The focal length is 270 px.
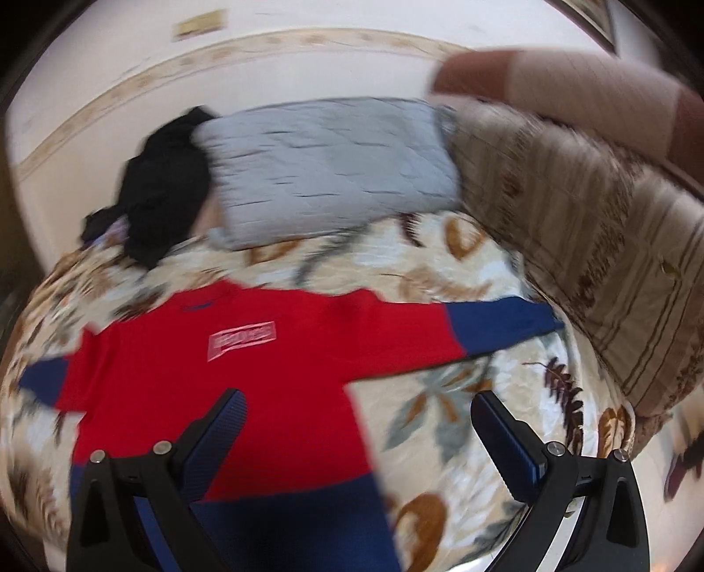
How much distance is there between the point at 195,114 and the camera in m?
0.53

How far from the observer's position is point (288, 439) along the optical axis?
243mm

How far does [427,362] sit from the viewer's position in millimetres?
304

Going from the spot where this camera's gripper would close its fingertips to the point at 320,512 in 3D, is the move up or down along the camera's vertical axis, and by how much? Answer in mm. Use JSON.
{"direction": "down", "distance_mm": 142}

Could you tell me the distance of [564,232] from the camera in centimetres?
37.2

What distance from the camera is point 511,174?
0.45 metres

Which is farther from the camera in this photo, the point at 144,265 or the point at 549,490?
the point at 144,265

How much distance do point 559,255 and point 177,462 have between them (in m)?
0.58

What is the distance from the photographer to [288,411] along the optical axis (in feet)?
0.88

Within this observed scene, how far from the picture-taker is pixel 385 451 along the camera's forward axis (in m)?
0.24

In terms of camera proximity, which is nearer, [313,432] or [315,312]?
[313,432]

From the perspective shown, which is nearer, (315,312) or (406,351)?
(406,351)

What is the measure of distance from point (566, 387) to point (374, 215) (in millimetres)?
481

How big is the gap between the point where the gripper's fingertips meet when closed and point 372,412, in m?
0.16

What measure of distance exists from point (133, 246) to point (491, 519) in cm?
84.3

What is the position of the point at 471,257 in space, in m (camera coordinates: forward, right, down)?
(0.473, 0.216, -0.100)

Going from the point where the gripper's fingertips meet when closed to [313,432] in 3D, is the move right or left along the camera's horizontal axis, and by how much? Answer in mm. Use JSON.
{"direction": "left", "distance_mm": 45}

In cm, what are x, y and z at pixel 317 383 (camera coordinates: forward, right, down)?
(29.6, -4.4, 8.2)

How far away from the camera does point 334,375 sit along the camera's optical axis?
0.30 metres

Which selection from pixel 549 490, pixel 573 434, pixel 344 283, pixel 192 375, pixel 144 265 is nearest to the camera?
pixel 549 490

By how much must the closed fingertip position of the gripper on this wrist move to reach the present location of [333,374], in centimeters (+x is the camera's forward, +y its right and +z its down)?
(17.5, -2.8, 3.7)

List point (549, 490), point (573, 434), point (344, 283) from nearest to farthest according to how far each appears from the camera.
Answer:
point (549, 490), point (573, 434), point (344, 283)

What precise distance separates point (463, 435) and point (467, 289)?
256 mm

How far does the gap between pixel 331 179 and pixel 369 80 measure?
554mm

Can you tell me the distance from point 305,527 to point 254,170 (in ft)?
1.93

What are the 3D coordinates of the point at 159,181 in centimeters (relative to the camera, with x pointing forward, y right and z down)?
(49.9, -50.8, -33.1)

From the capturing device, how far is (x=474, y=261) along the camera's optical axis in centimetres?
46.7
